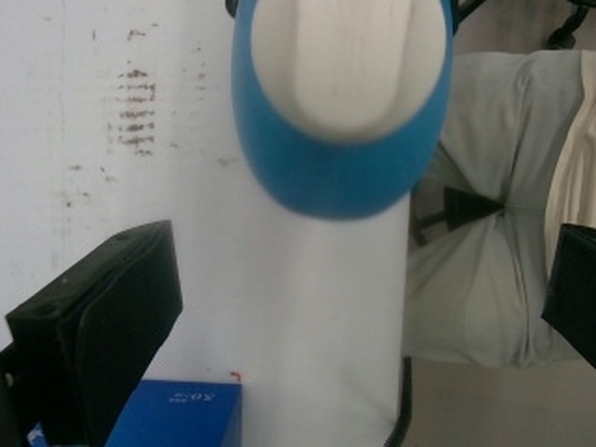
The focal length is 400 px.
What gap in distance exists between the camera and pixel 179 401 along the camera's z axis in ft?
1.06

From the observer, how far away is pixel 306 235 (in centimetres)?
35.1

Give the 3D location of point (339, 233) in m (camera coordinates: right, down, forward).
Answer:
(0.037, 0.009, 0.350)

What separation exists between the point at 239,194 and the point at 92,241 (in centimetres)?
13.2

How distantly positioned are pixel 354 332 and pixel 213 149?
20.1cm

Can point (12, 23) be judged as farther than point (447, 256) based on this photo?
No

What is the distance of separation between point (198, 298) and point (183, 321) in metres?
0.02

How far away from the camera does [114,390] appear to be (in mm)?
72

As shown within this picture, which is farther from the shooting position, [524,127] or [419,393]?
[419,393]

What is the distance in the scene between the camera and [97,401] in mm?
68

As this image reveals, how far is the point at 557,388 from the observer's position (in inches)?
40.13

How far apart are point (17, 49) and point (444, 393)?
1.08 metres

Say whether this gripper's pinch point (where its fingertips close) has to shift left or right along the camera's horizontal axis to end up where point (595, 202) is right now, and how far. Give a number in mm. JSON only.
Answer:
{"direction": "right", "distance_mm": 292}

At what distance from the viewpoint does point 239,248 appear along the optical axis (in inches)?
13.86

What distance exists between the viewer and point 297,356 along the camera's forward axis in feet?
1.17

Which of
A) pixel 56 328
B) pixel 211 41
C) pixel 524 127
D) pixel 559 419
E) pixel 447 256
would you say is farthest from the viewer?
pixel 559 419

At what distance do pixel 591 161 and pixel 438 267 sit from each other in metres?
0.20

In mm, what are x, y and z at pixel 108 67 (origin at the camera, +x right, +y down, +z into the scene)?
(-159, -131, 348)

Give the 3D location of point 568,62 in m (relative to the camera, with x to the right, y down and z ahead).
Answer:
(0.308, -0.183, 0.437)

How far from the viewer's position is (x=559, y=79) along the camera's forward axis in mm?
434

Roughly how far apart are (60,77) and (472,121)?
1.386 ft

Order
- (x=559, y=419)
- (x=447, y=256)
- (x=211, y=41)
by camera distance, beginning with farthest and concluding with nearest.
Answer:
(x=559, y=419) → (x=447, y=256) → (x=211, y=41)

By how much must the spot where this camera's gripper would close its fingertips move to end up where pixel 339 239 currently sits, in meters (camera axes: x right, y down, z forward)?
(0.020, 0.007, 0.239)

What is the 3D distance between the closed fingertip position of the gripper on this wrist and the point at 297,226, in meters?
0.24

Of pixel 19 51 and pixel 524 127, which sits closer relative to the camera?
pixel 19 51

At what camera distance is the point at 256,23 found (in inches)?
2.36

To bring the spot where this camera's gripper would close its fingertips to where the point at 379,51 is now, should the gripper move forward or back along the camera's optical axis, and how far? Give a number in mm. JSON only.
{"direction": "back", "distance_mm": 62}
